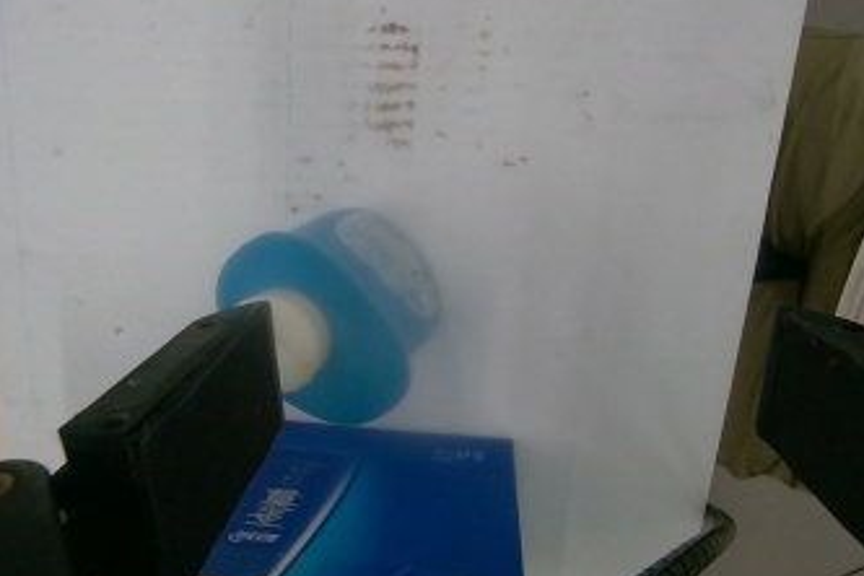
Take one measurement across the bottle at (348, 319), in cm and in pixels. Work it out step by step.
Real span ≈ 7.7 cm
Edges: (289, 235), (402, 396)
Span in pixels = √((402 - 289)² + (396 - 235)²) = 197 px
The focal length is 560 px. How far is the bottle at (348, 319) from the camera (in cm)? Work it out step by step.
Distance = focal length × real span / span in pixels = 560 × 7.7 / 197 = 21.9 cm
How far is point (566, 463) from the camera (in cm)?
38.3
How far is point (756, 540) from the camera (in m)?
1.140
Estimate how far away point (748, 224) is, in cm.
34.8
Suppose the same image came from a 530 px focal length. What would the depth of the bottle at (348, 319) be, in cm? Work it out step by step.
Distance = focal length × real span / span in pixels = 530 × 7.7 / 197 = 20.7 cm
